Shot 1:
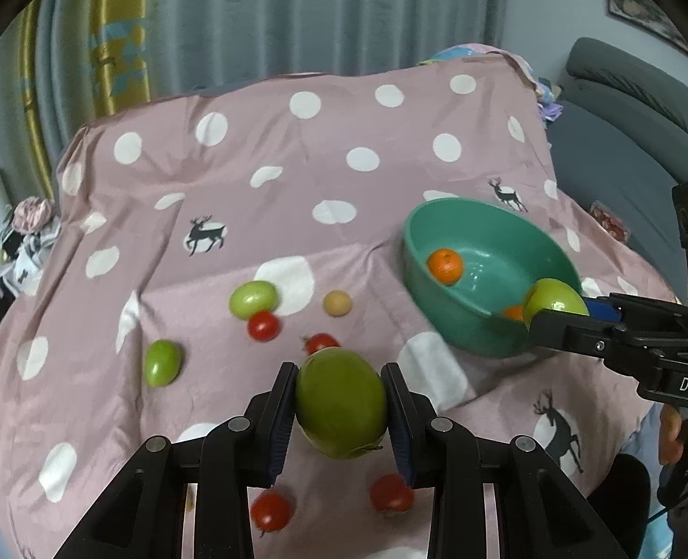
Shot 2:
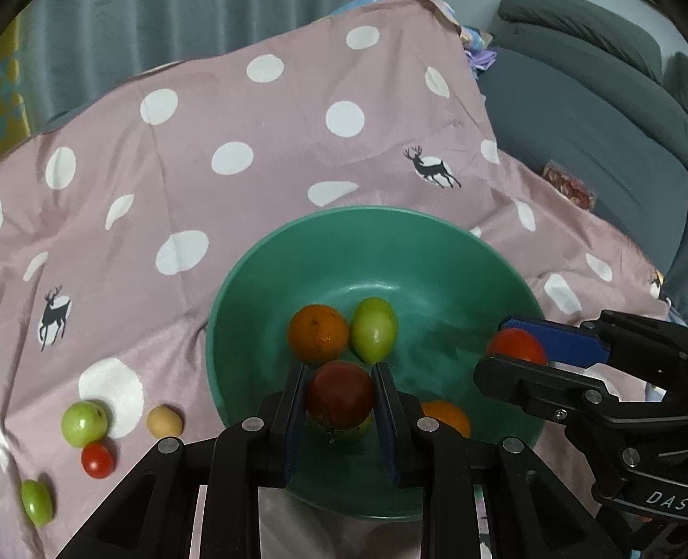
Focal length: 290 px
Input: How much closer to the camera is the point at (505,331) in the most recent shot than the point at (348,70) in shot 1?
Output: 75.4 cm
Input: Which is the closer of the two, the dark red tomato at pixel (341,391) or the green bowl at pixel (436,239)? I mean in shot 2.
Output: the dark red tomato
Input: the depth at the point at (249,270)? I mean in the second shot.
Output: about 17.7 cm
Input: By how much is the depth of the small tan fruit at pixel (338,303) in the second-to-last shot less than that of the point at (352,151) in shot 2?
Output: 16.8 cm
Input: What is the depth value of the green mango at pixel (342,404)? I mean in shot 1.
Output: about 8.8 cm
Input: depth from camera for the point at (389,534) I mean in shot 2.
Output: about 11.4 cm
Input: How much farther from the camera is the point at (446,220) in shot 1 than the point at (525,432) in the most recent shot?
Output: 23.0 cm
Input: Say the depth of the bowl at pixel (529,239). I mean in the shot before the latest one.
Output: about 31.4 cm
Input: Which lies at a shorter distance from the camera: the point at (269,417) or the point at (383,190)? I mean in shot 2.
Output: the point at (269,417)
